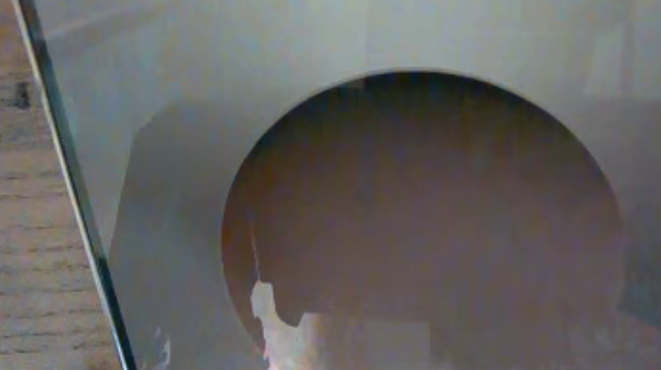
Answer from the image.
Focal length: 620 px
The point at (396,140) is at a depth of 0.067 m.
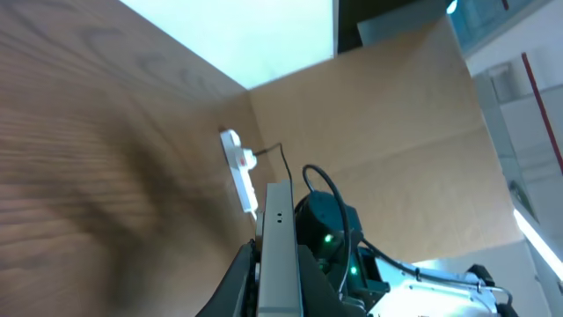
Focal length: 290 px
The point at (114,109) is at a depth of 0.369 m.
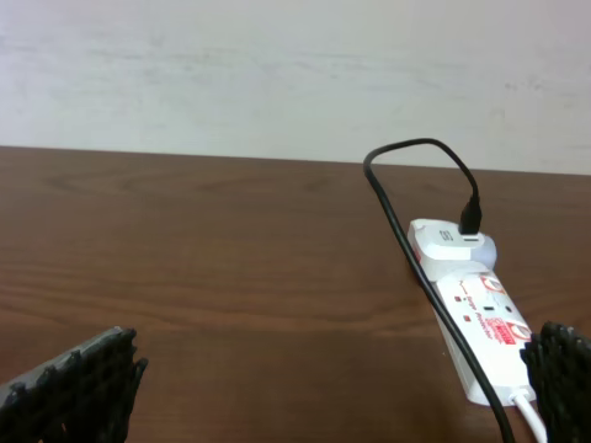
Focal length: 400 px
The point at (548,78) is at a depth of 0.539 m.
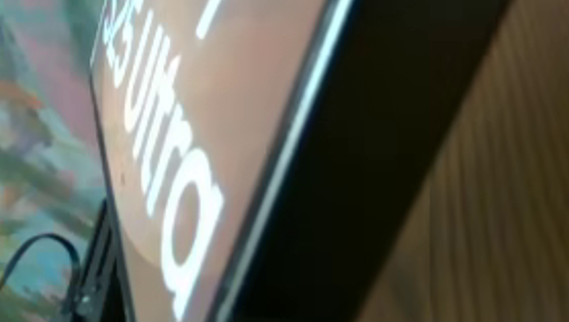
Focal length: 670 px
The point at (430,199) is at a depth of 0.312 m.
